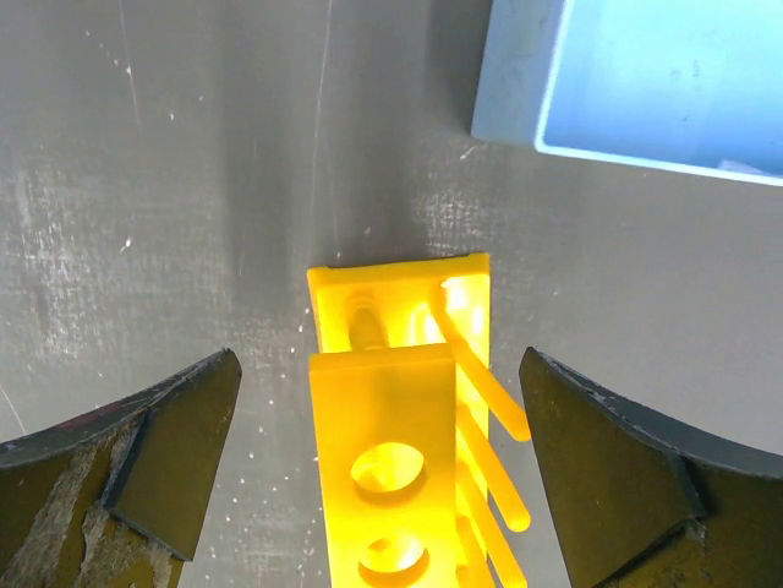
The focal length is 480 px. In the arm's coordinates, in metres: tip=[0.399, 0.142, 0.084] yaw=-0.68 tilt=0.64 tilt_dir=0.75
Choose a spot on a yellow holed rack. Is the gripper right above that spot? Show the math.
Yellow holed rack: pixel (406, 391)
Spot straight below the gripper: (379, 363)
Error right in the picture ≈ 0.005 m
Error up in the picture ≈ 0.002 m
Picture right, in the arm's axes = (cos(yaw), sin(yaw)) = (cos(-0.68), sin(-0.68)) = (0.778, -0.629)
Picture up, in the arm's axes = (-sin(yaw), cos(yaw)) = (0.629, 0.778)
Move = error right * picture right + error up * picture up = 0.005 * (0.778, -0.629) + 0.002 * (0.629, 0.778) = (0.005, -0.002) m
Goal = tip + move = (0.399, 0.142) + (0.005, -0.002) = (0.404, 0.140) m
Distance to move = sqrt(0.005^2 + (-0.002)^2) = 0.005 m
Lined up (within 0.02 m)? 0.005 < 0.02, so yes
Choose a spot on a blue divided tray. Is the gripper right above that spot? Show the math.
Blue divided tray: pixel (667, 85)
Spot straight below the gripper: (379, 363)
Error right in the picture ≈ 0.126 m
Error up in the picture ≈ 0.095 m
Picture right, in the arm's axes = (cos(yaw), sin(yaw)) = (cos(-0.68), sin(-0.68)) = (0.778, -0.629)
Picture up, in the arm's axes = (-sin(yaw), cos(yaw)) = (0.629, 0.778)
Move = error right * picture right + error up * picture up = 0.126 * (0.778, -0.629) + 0.095 * (0.629, 0.778) = (0.158, -0.005) m
Goal = tip + move = (0.399, 0.142) + (0.158, -0.005) = (0.557, 0.137) m
Distance to move = sqrt(0.158^2 + (-0.005)^2) = 0.158 m
Lined up (within 0.02 m)? 0.158 >= 0.02, so no
